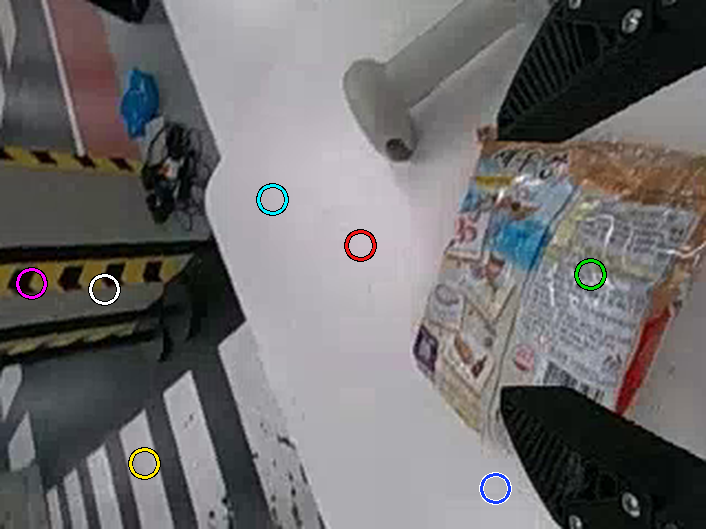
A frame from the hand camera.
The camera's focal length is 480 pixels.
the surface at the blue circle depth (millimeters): 374
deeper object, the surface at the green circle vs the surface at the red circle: surface at the red circle
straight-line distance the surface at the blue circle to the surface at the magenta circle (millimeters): 2148
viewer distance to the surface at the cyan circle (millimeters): 547
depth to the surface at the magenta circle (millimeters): 1938
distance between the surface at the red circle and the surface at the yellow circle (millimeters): 3000
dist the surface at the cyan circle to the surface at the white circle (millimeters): 1993
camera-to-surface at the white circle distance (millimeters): 2205
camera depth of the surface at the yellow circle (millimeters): 2859
